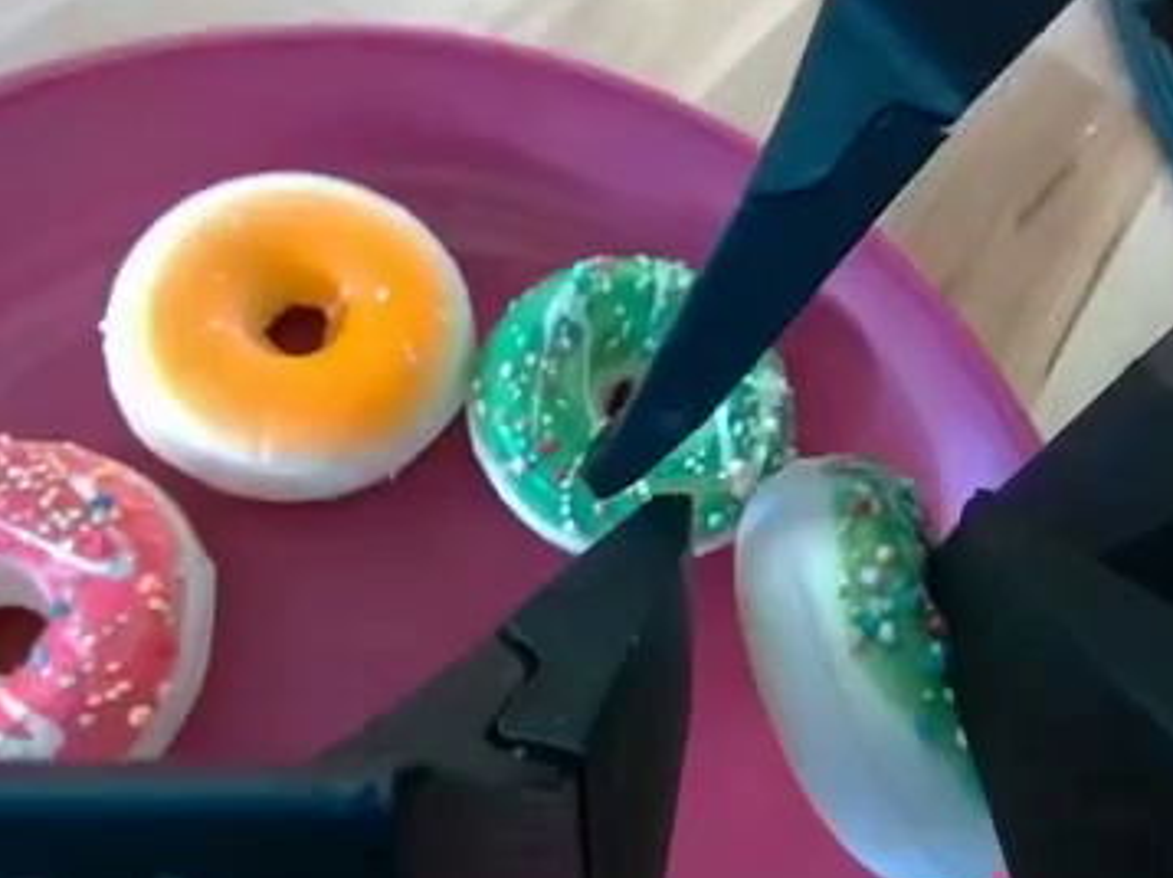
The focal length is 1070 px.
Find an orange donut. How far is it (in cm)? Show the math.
Pixel: (289, 322)
Edge pixels: (289, 175), (289, 499)
Apparent span = 499 - 175 = 324 px
Real span: about 4.9 cm
Depth = focal length * real span / apparent span = 1070 * 4.9 / 324 = 16.2 cm
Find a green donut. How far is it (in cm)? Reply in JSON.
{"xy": [581, 329], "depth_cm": 16.1}
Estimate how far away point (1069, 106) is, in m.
0.253
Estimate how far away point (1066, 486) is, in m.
0.117
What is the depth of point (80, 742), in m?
0.122
